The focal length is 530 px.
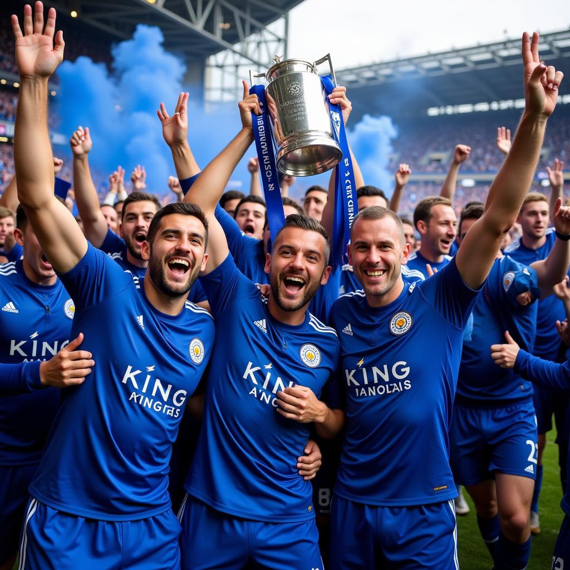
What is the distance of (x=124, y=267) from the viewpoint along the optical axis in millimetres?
3824

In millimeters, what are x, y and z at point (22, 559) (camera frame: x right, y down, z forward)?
(-1031, 1079, 2062)

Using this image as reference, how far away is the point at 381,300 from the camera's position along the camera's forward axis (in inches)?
104

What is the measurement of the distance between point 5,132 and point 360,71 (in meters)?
18.2

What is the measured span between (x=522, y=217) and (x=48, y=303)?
3.91 meters

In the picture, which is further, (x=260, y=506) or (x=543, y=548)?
(x=543, y=548)

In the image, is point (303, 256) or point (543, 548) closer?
point (303, 256)

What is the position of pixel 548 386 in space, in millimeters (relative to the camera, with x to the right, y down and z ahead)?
(1490, 572, 2975)

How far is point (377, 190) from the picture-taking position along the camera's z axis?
4199mm

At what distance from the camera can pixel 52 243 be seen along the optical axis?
213 centimetres

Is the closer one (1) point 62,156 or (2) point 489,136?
(1) point 62,156

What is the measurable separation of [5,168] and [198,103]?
28.5 feet

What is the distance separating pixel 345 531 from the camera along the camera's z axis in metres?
2.42

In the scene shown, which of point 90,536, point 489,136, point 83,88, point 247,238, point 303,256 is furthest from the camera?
point 489,136

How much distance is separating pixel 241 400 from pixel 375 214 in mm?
1111

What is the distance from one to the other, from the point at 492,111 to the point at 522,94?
223 cm

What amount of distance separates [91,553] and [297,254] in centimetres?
151

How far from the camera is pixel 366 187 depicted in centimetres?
416

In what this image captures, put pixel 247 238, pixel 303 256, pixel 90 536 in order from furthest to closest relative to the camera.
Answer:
pixel 247 238
pixel 303 256
pixel 90 536

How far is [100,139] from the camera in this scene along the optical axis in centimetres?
2092

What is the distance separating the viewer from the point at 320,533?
3131 mm

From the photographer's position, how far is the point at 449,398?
8.34 ft

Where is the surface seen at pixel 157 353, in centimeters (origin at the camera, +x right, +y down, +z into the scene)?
(-55, 30, 227)
